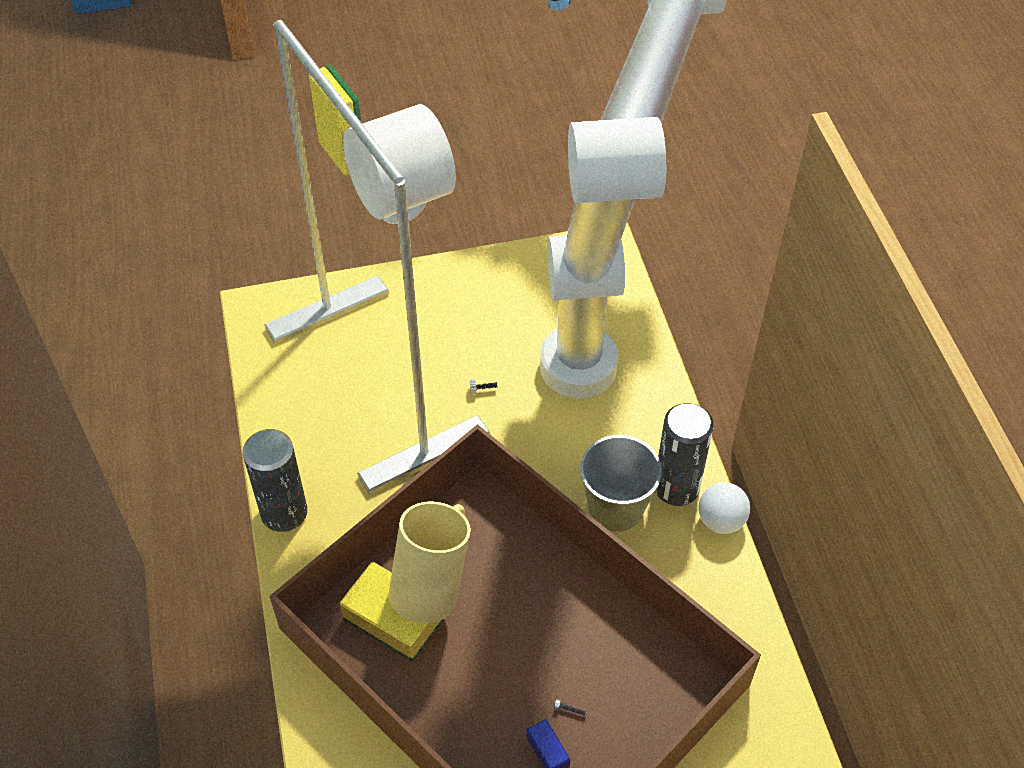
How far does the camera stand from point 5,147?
2.776m

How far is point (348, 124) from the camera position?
1.286m

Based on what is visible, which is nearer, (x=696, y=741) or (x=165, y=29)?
(x=696, y=741)

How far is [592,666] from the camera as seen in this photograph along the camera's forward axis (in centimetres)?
138.5

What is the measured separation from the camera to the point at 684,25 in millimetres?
1349

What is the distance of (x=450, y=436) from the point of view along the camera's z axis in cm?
154.8

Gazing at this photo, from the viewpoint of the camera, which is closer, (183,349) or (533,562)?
(533,562)

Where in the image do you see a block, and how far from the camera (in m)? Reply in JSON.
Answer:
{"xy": [547, 746], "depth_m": 1.309}

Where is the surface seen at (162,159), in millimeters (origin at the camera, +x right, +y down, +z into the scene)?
(-727, -467, 2755)

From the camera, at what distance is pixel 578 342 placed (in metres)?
1.537

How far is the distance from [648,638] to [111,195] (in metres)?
1.734

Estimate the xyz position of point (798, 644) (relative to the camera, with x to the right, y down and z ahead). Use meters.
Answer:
(0.455, 0.414, 2.102)

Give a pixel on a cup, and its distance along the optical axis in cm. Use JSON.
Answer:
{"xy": [619, 480], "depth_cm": 151.2}

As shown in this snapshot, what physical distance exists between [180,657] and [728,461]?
97.3 centimetres

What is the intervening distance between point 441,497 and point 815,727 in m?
0.475

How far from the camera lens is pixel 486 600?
143.1 centimetres

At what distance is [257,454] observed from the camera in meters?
1.386

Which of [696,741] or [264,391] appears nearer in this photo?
[696,741]

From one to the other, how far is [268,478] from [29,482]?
1.002 ft
